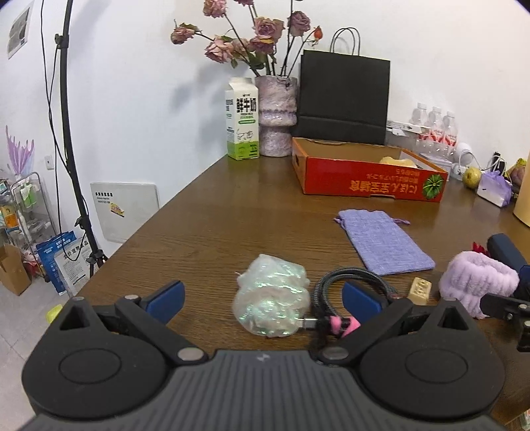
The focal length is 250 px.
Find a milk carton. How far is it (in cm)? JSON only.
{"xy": [241, 96], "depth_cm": 59.4}
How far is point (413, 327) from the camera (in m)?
0.079
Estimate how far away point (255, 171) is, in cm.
57.4
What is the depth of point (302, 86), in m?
0.601
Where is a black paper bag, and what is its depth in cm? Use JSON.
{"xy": [343, 96], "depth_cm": 59.4}
